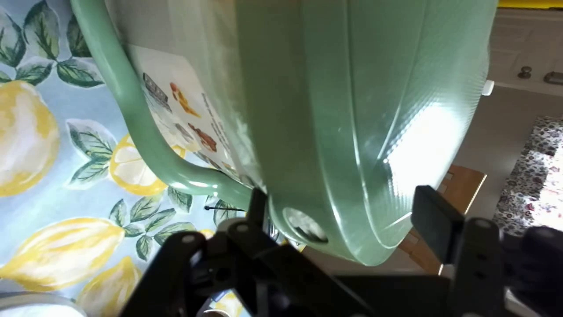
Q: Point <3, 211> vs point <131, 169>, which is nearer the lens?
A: Point <3, 211>.
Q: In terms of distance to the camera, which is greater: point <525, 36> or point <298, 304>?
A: Point <525, 36>.
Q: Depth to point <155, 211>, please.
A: 339 millimeters.
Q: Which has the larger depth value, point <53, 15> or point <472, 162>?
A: Point <472, 162>.
